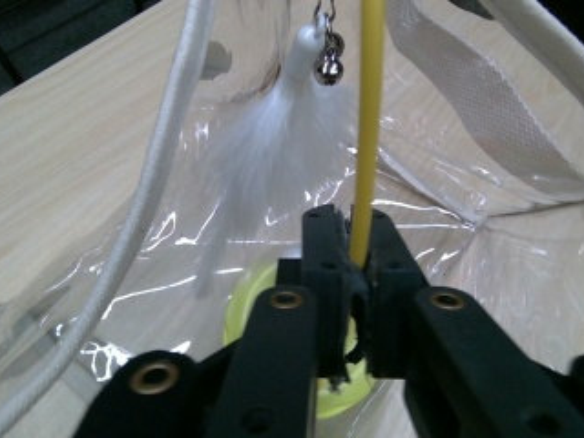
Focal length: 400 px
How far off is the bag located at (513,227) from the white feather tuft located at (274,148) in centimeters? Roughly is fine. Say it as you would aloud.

nineteen centimetres

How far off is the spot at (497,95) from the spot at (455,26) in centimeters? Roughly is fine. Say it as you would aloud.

thirty-two centimetres

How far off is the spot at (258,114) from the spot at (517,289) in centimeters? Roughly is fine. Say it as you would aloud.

twenty-three centimetres

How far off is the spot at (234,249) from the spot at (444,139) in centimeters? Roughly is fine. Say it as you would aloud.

twenty centimetres

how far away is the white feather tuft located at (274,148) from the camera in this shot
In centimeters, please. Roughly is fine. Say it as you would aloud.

thirty-one centimetres

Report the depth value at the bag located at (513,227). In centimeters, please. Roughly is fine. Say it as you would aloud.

twenty-nine centimetres

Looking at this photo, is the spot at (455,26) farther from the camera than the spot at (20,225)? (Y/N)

Y

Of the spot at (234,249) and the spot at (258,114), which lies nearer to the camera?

the spot at (234,249)

